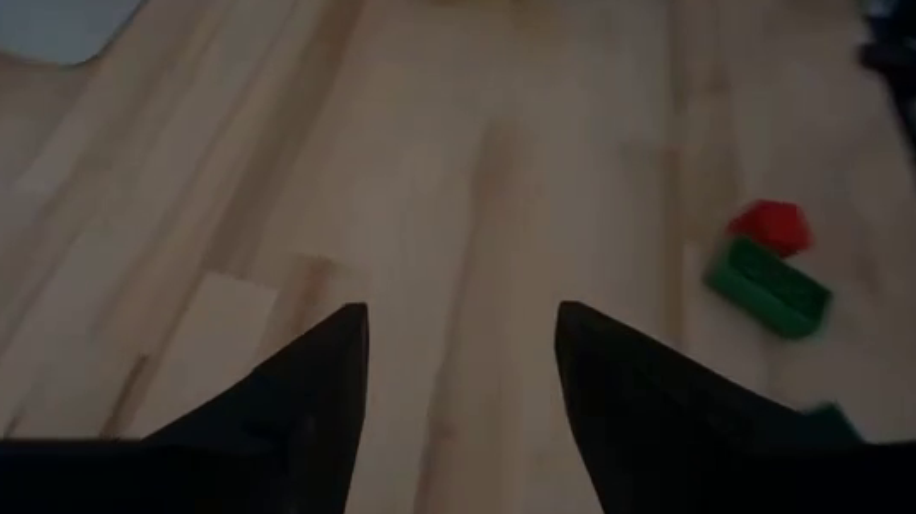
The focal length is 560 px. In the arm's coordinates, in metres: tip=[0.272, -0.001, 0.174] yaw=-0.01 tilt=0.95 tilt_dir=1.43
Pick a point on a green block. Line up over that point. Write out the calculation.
Green block: at (776, 292)
Going straight down, the gripper lands at: (375, 491)
Error right in the picture ≈ 0.228 m
Error up in the picture ≈ 0.106 m
Picture right, in the arm's axes = (cos(yaw), sin(yaw)) = (cos(-0.01), sin(-0.01)) = (1.000, -0.010)
Picture up, in the arm's axes = (-sin(yaw), cos(yaw)) = (0.010, 1.000)
Move = error right × picture right + error up × picture up = 0.228 × (1.000, -0.010) + 0.106 × (0.010, 1.000) = (0.229, 0.104) m
Target = tip + move = (0.272, -0.001) + (0.229, 0.104) = (0.501, 0.103) m
Distance to move = √(0.229² + 0.104²) = 0.252 m
Lined up before the move (within 0.02 m)? 0.252 ≥ 0.02, so no
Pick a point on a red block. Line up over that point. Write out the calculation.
Red block: at (773, 222)
Going straight down, the gripper lands at: (375, 491)
Error right in the picture ≈ 0.236 m
Error up in the picture ≈ 0.151 m
Picture right, in the arm's axes = (cos(yaw), sin(yaw)) = (cos(-0.01), sin(-0.01)) = (1.000, -0.010)
Picture up, in the arm's axes = (-sin(yaw), cos(yaw)) = (0.010, 1.000)
Move = error right × picture right + error up × picture up = 0.236 × (1.000, -0.010) + 0.151 × (0.010, 1.000) = (0.238, 0.149) m
Target = tip + move = (0.272, -0.001) + (0.238, 0.149) = (0.510, 0.148) m
Distance to move = √(0.238² + 0.149²) = 0.281 m
Lined up before the move (within 0.02 m)? 0.281 ≥ 0.02, so no
